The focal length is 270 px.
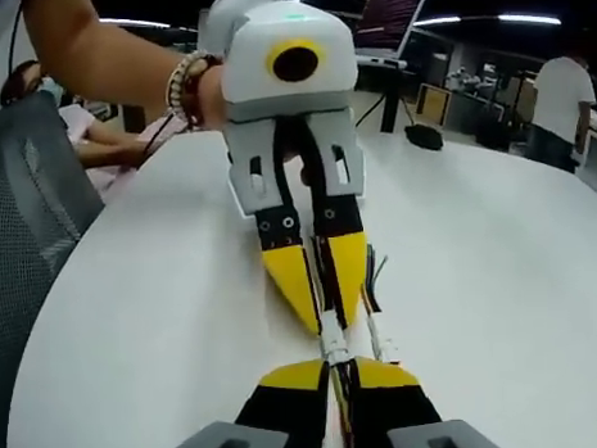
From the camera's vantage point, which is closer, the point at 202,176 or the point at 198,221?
the point at 198,221

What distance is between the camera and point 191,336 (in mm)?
141

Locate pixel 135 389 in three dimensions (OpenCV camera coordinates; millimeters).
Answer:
(-93, 87, 108)

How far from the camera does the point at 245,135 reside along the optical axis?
15.4 centimetres

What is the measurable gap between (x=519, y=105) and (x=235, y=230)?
5537 millimetres

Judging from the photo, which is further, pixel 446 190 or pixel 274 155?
pixel 446 190

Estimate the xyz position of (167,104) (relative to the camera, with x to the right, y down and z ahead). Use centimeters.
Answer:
(-11.9, -10.6, 20.5)

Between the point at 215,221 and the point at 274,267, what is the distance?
12.4 cm

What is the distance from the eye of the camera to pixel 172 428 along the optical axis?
0.09m

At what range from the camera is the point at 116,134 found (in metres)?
0.73

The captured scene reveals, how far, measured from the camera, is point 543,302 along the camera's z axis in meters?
0.15

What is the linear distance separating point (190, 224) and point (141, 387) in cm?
15.1

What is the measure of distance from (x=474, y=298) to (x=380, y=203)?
13.9 centimetres

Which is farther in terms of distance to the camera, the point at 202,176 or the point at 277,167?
the point at 202,176

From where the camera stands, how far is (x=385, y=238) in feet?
0.73

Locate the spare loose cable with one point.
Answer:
(378, 343)

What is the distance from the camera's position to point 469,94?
13.169ft

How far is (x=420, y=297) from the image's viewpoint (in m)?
0.17
